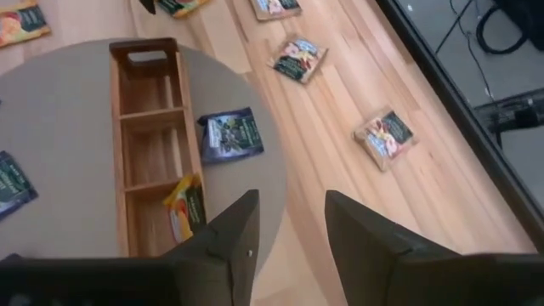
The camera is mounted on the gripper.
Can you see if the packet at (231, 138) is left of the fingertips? Yes
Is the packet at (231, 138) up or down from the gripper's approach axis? Down
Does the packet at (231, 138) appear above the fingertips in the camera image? Yes
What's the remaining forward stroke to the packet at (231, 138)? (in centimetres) 22.1 cm
